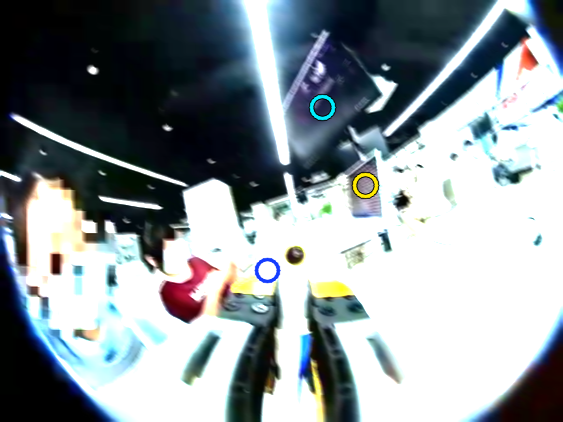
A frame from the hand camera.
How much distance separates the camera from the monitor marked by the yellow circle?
68.4 cm or so.
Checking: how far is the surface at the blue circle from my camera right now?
About 17.6 cm from the camera.
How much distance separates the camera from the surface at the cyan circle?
Maybe 69.9 cm.
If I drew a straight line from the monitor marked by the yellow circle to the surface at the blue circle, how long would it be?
It's about 61.0 cm.
